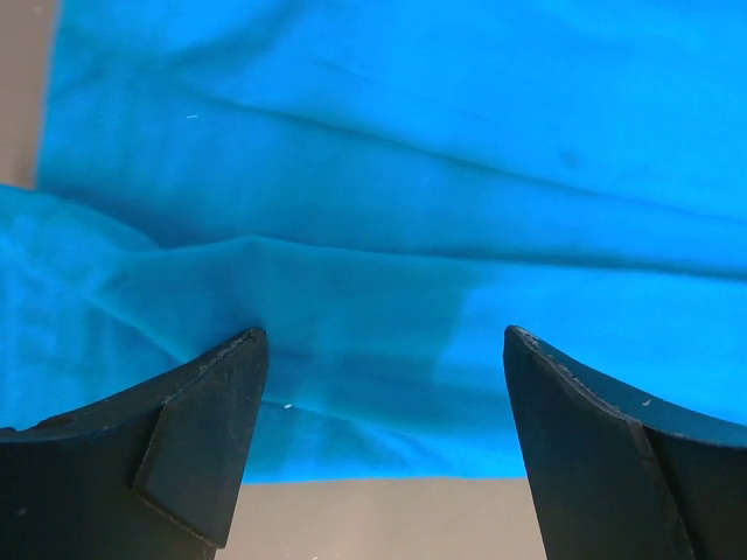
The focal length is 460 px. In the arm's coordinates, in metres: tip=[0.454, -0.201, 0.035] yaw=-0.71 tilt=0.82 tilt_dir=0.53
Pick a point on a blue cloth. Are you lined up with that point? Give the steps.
Blue cloth: pixel (385, 181)
Where the gripper would land if lowered straight down: (375, 334)
Gap right in the picture ≈ 0.004 m
Gap up in the picture ≈ 0.052 m
Picture right, in the arm's axes = (cos(yaw), sin(yaw)) = (cos(-0.71), sin(-0.71)) = (0.758, -0.652)
Picture up, in the arm's axes = (-sin(yaw), cos(yaw)) = (0.652, 0.758)
Move = gap right × picture right + gap up × picture up = 0.004 × (0.758, -0.652) + 0.052 × (0.652, 0.758) = (0.037, 0.037) m
New position = tip + move = (0.454, -0.201) + (0.037, 0.037) = (0.491, -0.164) m
Distance to move = √(0.037² + 0.037²) = 0.052 m
Lined up (within 0.02 m)? 0.052 ≥ 0.02, so no
